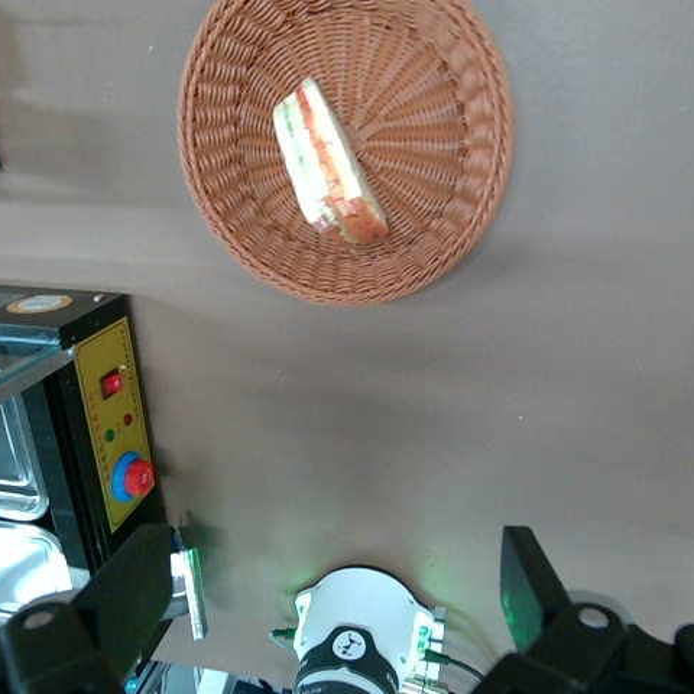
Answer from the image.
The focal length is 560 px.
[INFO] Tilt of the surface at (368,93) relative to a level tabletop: 4°
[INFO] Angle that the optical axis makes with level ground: 64°
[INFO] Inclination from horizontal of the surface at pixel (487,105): 57°
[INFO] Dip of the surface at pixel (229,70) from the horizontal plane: 58°
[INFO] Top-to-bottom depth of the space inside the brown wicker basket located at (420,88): 4.4 centimetres
